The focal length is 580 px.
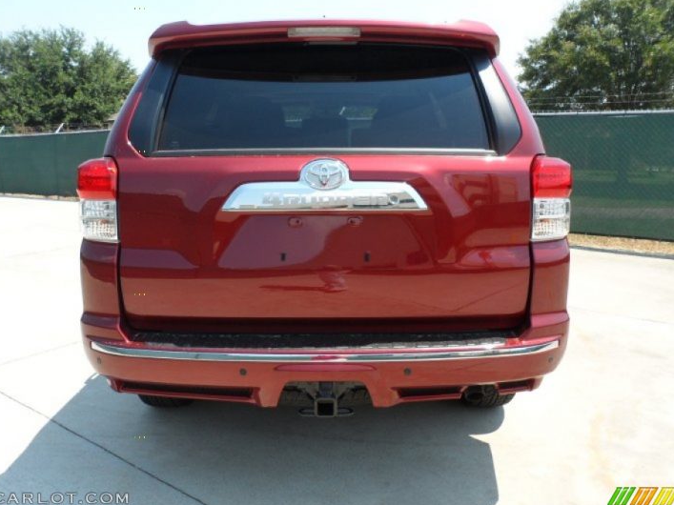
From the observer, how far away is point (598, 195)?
8.82 metres

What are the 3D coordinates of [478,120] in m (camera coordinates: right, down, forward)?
(0.56, -0.52, 2.31)

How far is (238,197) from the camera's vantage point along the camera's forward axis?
2102 millimetres

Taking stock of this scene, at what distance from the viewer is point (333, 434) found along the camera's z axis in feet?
10.1

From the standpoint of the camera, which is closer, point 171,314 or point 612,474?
point 171,314

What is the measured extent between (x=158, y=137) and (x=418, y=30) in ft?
3.64

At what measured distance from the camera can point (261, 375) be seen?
2.10 m

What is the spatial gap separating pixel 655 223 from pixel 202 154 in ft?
26.0

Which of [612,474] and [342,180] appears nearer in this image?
[342,180]

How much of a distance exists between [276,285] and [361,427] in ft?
4.43

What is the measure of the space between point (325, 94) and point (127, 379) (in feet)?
4.48

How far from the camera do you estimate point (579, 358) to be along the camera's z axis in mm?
4147

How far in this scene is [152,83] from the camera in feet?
7.79

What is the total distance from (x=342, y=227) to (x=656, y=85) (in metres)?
36.3

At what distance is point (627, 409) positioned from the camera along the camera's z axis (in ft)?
11.1

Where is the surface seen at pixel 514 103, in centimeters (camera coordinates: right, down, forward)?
(71, -59, 233)

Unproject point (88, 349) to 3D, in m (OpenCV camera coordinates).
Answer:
(-0.98, 0.38, 2.27)

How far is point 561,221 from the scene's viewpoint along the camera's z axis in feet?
7.41

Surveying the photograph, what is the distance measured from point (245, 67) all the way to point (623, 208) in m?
7.72

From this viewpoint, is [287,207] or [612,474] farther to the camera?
[612,474]

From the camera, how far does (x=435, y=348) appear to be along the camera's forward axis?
211cm
